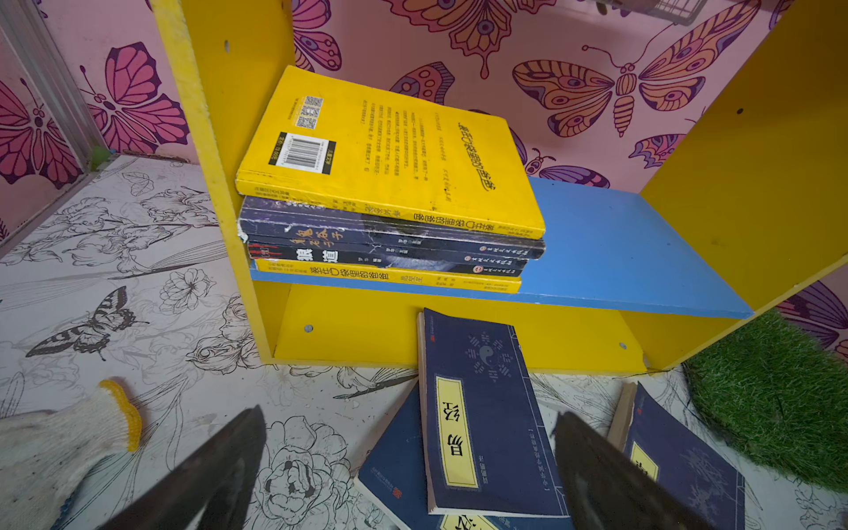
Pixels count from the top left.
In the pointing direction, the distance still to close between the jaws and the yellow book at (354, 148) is 162 millimeters.
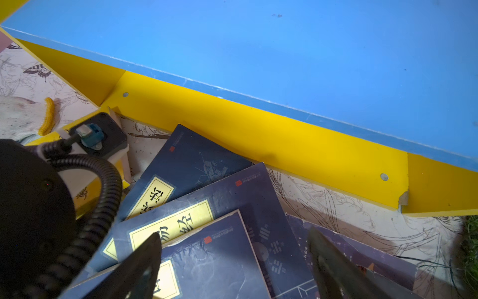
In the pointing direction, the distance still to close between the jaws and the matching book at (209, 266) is 36 millimeters.
